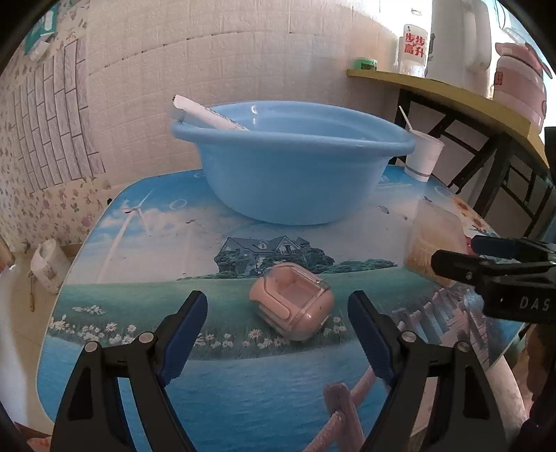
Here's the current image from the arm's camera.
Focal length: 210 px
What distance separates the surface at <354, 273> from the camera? 16 cm
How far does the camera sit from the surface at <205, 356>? 11 cm
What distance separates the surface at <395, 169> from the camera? 35 cm
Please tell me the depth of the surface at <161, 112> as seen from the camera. 53 cm
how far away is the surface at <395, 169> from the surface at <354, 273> 29 cm
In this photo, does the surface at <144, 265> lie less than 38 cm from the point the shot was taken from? yes
